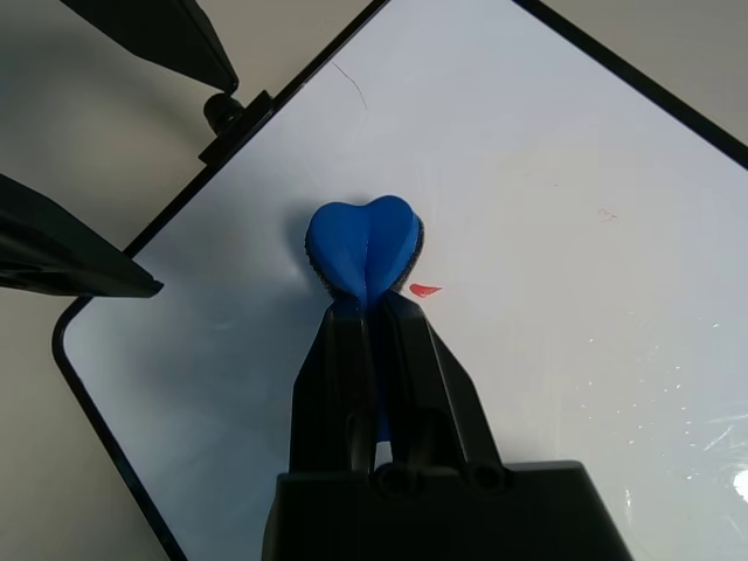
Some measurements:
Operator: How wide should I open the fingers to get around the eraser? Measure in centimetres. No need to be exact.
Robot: 3 centimeters
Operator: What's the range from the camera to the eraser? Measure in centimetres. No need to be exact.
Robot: 14 centimeters
